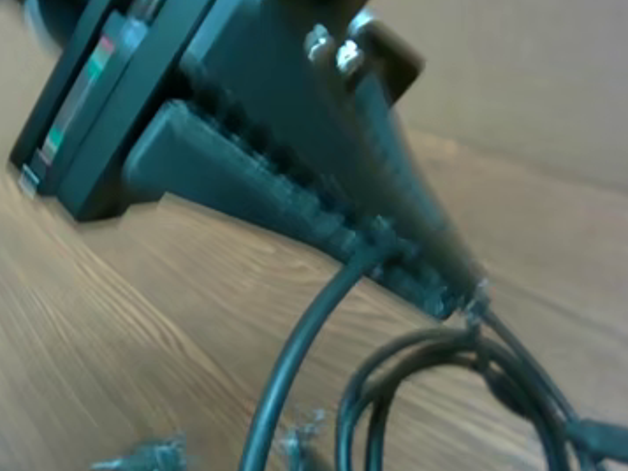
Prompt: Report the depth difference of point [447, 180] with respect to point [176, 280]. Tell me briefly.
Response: Point [447, 180] is more remote from the camera than point [176, 280] by 0.077 m.

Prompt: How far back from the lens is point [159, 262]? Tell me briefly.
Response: The range from the camera to point [159, 262] is 0.539 m.

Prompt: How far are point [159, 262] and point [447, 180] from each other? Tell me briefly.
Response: Point [159, 262] and point [447, 180] are 0.296 m apart.

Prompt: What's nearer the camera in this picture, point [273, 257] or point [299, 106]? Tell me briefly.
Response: Comparing how far point [273, 257] and point [299, 106] are from the camera, the nearer is point [299, 106].

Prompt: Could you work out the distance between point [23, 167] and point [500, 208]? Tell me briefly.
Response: Point [23, 167] and point [500, 208] are 0.476 m apart.

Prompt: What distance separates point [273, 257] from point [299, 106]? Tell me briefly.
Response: Measured in 3D, the distance from point [273, 257] to point [299, 106] is 0.415 m.

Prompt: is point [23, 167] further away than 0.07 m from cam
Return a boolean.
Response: True

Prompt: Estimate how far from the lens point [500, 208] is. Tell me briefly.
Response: The distance between the lens and point [500, 208] is 0.545 m.

